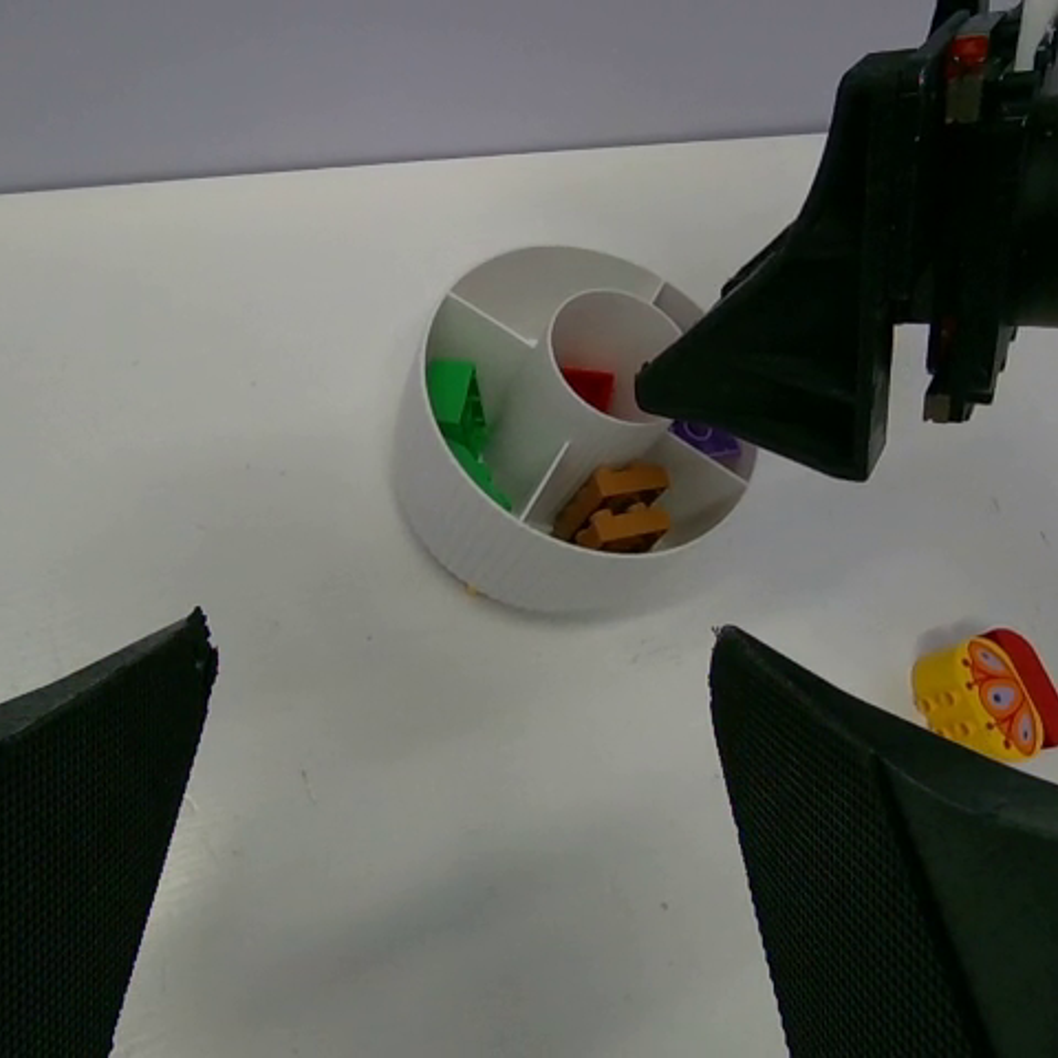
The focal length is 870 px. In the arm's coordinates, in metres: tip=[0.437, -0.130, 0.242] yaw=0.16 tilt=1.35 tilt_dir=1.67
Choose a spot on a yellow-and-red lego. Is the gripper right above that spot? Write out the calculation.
Yellow-and-red lego: pixel (992, 691)
Spot straight below the gripper: (325, 821)
Offset right in the image ≈ 0.321 m
Offset up in the image ≈ 0.074 m
Image right, in the arm's axes = (cos(yaw), sin(yaw)) = (cos(0.16), sin(0.16)) = (0.987, 0.159)
Image up, in the arm's axes = (-sin(yaw), cos(yaw)) = (-0.159, 0.987)
Move = offset right × image right + offset up × image up = 0.321 × (0.987, 0.159) + 0.074 × (-0.159, 0.987) = (0.305, 0.124) m
Target = tip + move = (0.437, -0.130) + (0.305, 0.124) = (0.742, -0.006) m
Distance to move = √(0.305² + 0.124²) = 0.329 m
Lined up (within 0.02 m)? 0.329 ≥ 0.02, so no
